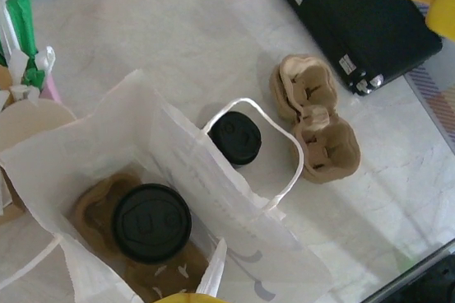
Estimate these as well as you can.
- A vertical line starts at the photo's centre and slides sideways. To cross the brown cardboard carrier near <97, 207> before reaching a side edge, which way should it slide, right or left?
= left
- Right or left: which direction should I push the brown cardboard carrier near <97, 207> to close its gap with the photo's centre line?
= right
